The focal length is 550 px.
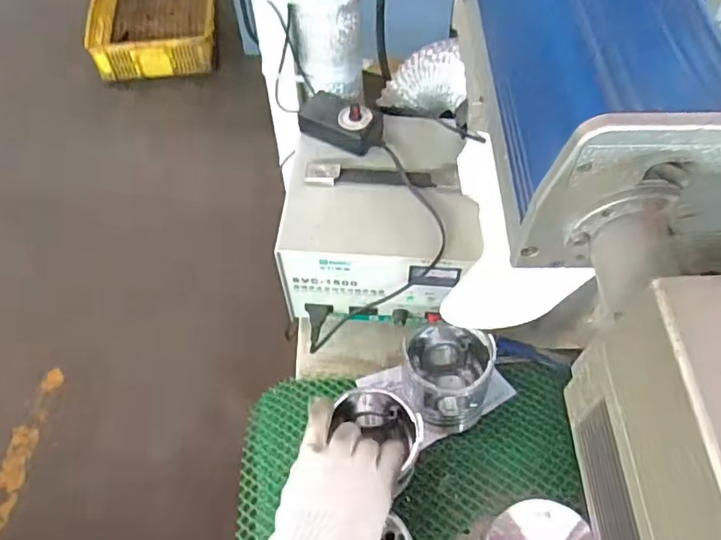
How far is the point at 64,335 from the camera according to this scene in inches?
68.45

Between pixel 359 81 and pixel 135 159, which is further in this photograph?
pixel 135 159

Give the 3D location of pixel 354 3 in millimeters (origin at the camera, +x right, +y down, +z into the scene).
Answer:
(-6, -283, 587)

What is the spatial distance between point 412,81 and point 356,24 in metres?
0.091

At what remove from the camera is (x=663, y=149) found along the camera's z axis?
0.227 m

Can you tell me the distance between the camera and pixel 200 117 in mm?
2149

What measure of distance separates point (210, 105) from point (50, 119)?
1.838 feet

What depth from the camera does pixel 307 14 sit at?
1.939 ft

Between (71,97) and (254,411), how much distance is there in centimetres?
171.2

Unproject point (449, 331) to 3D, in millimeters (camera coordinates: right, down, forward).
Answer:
(94, 65, 582)

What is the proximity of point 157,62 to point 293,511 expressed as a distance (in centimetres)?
184.4

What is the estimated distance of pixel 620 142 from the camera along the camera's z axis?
22.4 centimetres

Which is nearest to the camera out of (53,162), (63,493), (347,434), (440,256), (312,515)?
(312,515)

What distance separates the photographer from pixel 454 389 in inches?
21.30

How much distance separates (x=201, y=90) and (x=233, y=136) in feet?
0.687

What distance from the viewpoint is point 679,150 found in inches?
8.94

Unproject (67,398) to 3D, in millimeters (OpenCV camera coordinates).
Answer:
(-715, 313, 1345)

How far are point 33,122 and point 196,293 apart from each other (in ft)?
3.252

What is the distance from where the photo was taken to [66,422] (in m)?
1.307

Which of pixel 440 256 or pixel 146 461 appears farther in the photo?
pixel 146 461

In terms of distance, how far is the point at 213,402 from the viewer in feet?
4.289

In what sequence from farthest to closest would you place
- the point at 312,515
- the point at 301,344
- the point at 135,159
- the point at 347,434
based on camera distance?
the point at 135,159, the point at 301,344, the point at 347,434, the point at 312,515

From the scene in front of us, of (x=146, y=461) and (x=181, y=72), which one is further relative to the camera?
(x=181, y=72)
